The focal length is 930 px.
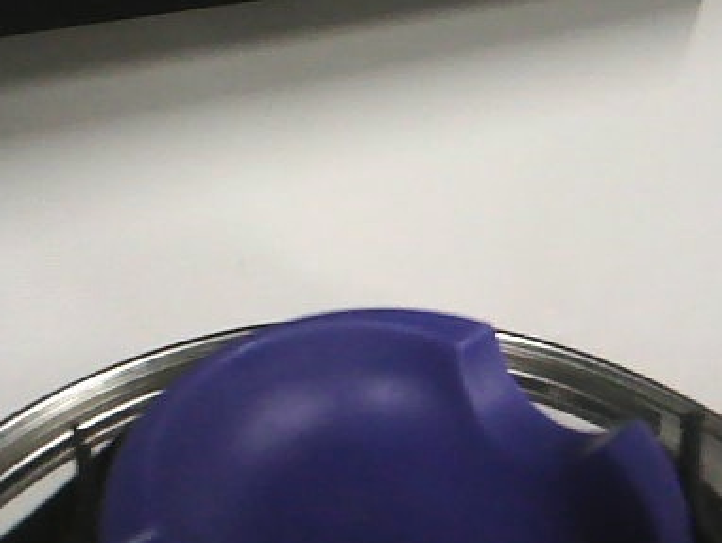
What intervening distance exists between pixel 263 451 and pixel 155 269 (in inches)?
9.93

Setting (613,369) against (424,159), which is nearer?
(613,369)

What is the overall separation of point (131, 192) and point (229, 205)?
3.9 cm

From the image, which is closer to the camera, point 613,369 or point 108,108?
point 613,369

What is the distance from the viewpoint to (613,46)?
42.5 cm

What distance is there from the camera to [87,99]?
0.319 meters

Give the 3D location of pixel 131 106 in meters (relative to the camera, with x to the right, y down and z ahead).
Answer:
(-0.080, -0.058, 0.328)

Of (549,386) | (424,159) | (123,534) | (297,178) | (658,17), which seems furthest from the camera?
(658,17)

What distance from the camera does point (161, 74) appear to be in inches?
12.94

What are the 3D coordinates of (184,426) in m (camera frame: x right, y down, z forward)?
(-0.020, 0.017, 0.107)

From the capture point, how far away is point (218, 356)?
115 millimetres

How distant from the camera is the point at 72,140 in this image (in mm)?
322

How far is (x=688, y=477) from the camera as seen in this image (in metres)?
0.103

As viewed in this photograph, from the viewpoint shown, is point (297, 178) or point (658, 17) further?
point (658, 17)

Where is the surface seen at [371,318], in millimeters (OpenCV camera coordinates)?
(1, 6, 123)

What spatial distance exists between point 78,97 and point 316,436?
234 mm

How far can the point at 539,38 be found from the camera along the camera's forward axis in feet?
1.323

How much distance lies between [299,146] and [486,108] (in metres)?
0.090

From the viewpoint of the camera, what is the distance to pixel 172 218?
0.351 m

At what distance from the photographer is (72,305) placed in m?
0.344

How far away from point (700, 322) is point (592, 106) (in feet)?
0.548

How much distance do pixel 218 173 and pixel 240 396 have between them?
9.76 inches

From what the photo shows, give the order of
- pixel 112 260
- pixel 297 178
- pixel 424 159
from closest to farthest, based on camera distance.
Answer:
pixel 112 260 → pixel 297 178 → pixel 424 159
